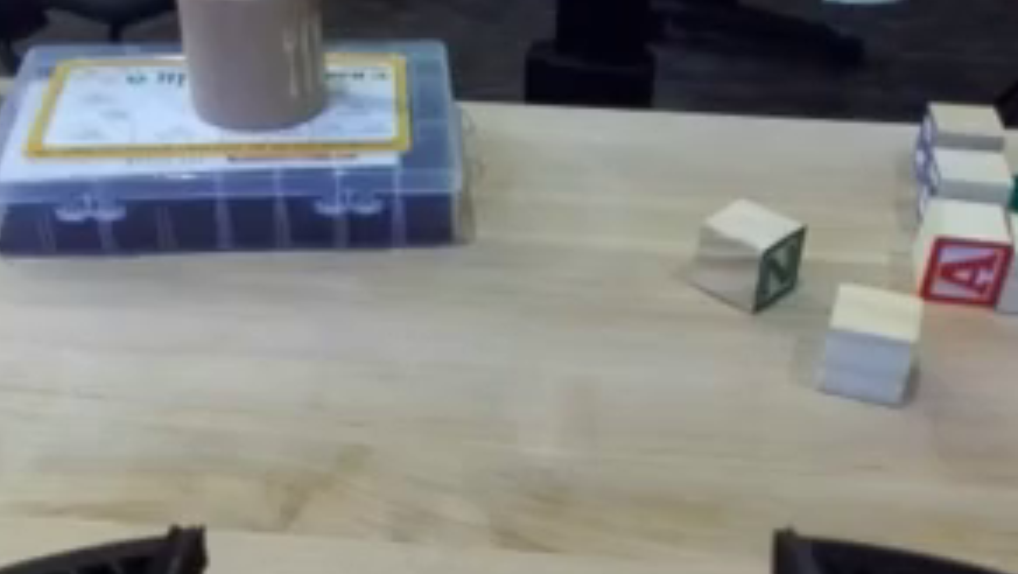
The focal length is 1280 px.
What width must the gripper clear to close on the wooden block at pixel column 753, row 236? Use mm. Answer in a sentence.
The wooden block at pixel column 753, row 236 is approximately 40 millimeters in width.
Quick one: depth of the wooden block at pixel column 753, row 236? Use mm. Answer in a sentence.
The distance between the lens and the wooden block at pixel column 753, row 236 is 495 millimeters.
